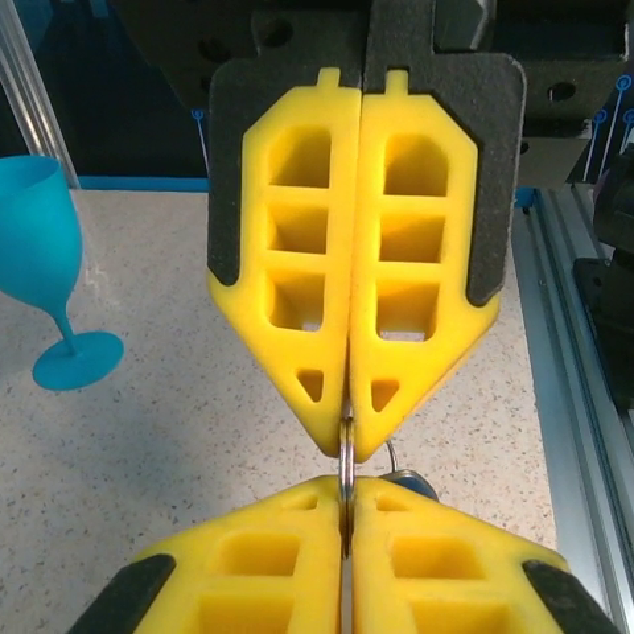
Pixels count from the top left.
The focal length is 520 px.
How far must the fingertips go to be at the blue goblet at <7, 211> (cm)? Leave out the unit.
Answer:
32.6
